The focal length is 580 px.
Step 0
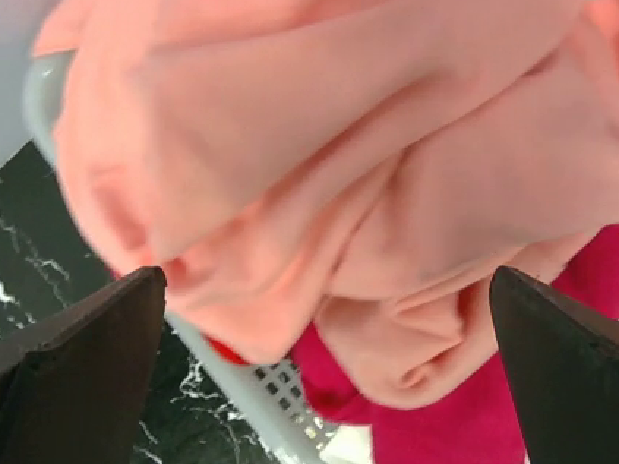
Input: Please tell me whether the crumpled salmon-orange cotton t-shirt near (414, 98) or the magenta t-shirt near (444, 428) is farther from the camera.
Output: the magenta t-shirt
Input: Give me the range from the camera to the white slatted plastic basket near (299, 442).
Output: 30.4 centimeters
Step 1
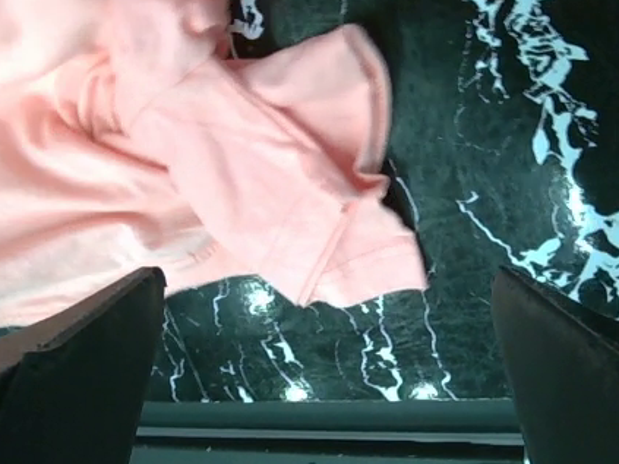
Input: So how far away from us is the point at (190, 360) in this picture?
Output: 39.9 centimeters
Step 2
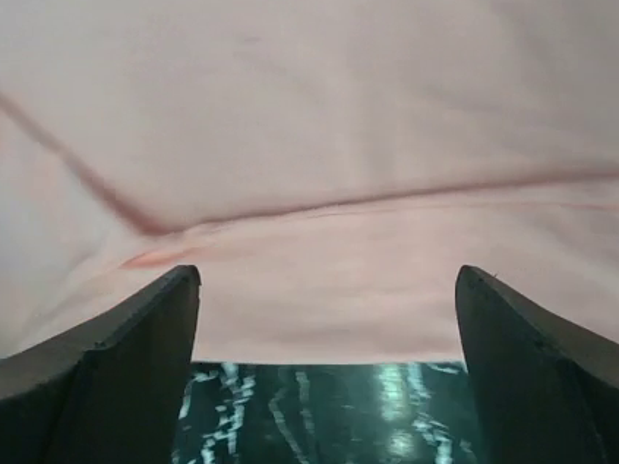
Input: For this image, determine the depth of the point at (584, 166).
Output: 27.9 centimeters
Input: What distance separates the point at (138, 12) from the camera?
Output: 38.0 centimeters
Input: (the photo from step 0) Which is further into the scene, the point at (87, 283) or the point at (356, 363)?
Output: the point at (87, 283)
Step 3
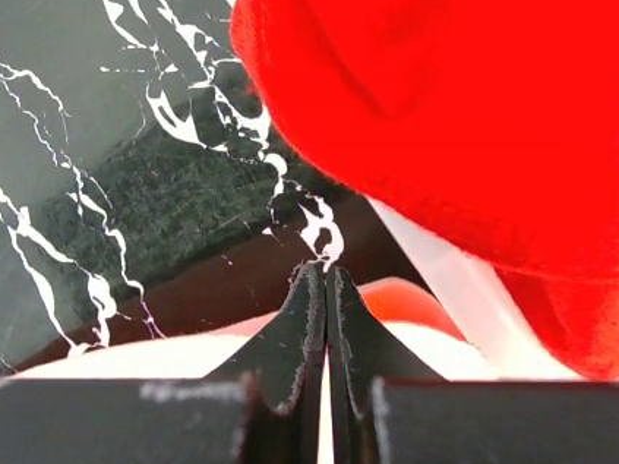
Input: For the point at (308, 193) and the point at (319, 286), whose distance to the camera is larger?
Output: the point at (308, 193)
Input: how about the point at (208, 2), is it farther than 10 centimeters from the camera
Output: yes
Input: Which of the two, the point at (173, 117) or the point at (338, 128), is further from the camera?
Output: the point at (173, 117)
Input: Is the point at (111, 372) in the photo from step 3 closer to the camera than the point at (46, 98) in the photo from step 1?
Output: yes
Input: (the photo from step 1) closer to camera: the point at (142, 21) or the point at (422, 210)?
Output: the point at (142, 21)
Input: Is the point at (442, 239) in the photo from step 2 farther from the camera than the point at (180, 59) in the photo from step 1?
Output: yes
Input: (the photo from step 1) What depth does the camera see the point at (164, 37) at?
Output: 24.5 centimeters
